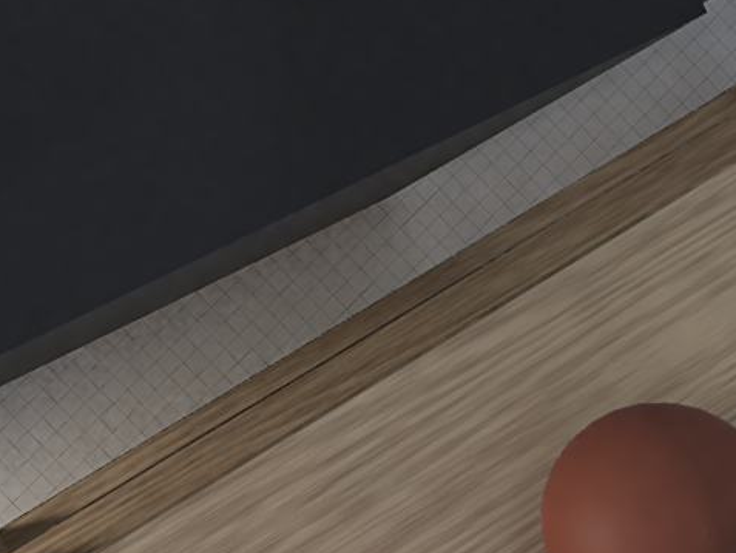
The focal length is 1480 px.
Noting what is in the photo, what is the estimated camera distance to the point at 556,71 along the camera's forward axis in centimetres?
40.2

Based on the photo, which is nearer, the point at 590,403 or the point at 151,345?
the point at 590,403

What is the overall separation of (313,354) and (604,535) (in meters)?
0.400

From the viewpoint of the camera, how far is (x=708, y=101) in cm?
85.0

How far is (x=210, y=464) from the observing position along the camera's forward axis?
60.0 centimetres

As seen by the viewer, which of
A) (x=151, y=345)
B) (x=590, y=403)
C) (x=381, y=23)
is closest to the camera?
(x=381, y=23)

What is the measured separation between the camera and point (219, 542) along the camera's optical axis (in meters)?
0.430

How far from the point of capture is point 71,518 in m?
0.588

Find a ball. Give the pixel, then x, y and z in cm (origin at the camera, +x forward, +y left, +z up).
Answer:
[664, 522], at (39.0, -7.6, -6.4)

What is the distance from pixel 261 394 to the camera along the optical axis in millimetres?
778

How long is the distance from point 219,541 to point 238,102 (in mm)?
131

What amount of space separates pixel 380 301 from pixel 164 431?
134mm

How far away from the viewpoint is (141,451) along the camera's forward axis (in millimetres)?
763

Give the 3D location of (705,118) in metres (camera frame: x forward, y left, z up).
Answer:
(0.838, -0.187, 0.088)

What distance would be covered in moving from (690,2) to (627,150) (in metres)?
0.430

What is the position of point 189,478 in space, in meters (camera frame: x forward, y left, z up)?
(0.598, 0.073, -0.082)

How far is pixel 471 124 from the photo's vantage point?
0.397 metres

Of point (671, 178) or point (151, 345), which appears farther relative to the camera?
point (151, 345)
